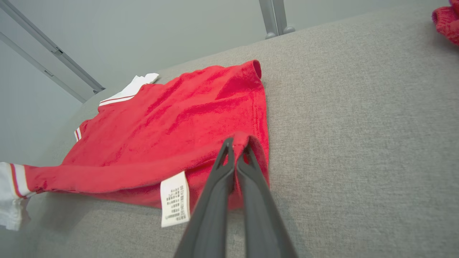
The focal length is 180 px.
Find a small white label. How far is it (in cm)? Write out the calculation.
Pixel: (174, 191)
Edges: (174, 176), (175, 224)
Size in the image = √((175 − 174)² + (224 − 176)²) = 48 px
True size ≈ 3.5 cm
Distance = focal length × true size / size in the image = 180 × 3.5 / 48 = 13.1 cm
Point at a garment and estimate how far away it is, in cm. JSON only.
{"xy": [153, 136], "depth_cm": 26.2}
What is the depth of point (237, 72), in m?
0.225
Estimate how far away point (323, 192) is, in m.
0.146
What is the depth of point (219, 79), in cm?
26.8
